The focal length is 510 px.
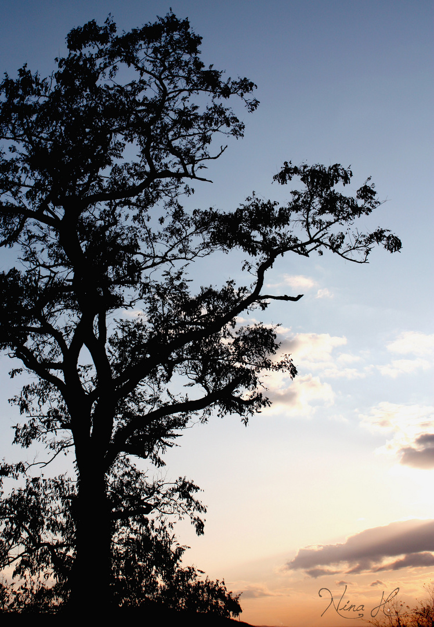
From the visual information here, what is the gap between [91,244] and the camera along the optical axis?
14812 millimetres

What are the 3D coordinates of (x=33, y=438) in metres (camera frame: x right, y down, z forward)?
(-5.32, 3.62, 14.70)

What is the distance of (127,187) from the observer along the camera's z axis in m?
16.1

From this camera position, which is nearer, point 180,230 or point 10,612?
point 10,612

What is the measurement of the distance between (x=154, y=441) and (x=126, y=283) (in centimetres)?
456

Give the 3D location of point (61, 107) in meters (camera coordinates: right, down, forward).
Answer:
(-4.61, -6.08, 14.95)

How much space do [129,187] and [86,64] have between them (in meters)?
3.73

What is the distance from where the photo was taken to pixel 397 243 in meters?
14.0

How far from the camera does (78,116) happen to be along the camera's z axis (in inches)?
591

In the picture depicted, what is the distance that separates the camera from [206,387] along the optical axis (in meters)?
14.1

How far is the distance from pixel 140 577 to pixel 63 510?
8.71ft

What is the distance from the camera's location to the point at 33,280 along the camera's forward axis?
13695mm

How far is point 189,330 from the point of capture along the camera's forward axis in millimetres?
14203

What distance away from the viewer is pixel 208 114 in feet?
53.9

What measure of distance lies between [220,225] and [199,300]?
2548 mm

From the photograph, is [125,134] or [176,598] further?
[125,134]

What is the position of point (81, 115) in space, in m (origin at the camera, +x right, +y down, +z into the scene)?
(-4.03, -5.88, 15.05)

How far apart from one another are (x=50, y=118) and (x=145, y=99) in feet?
9.69

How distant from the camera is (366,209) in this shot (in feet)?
48.2

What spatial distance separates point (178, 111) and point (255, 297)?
6.70 metres
